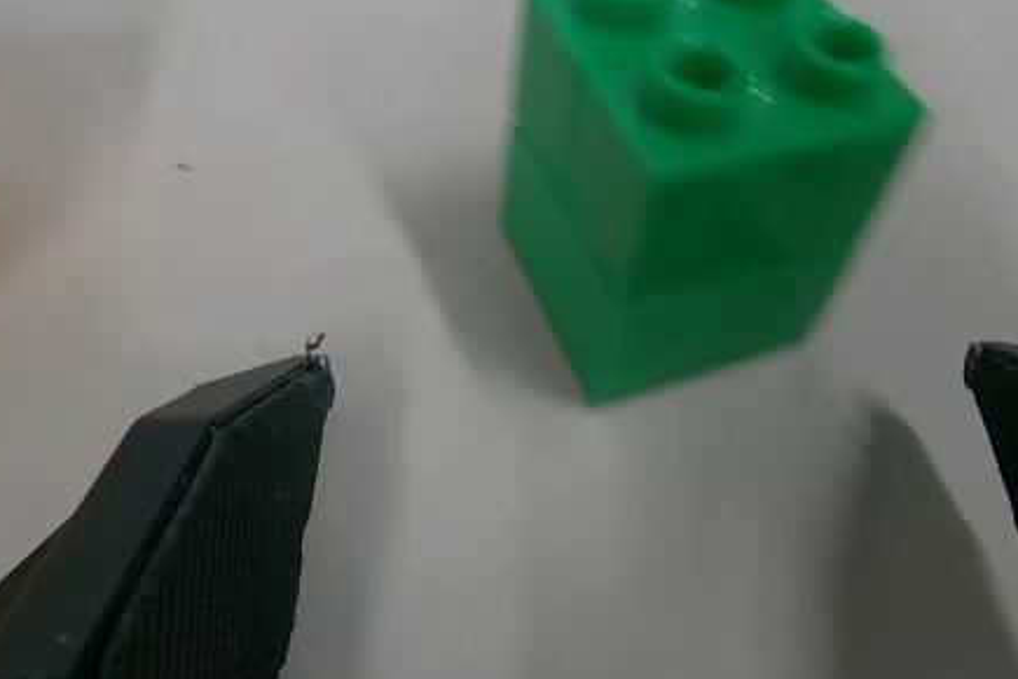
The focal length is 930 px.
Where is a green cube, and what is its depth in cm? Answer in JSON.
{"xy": [714, 127], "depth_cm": 8.4}
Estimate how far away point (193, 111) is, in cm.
13.0
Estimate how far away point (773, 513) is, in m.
0.102
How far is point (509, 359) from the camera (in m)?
0.111
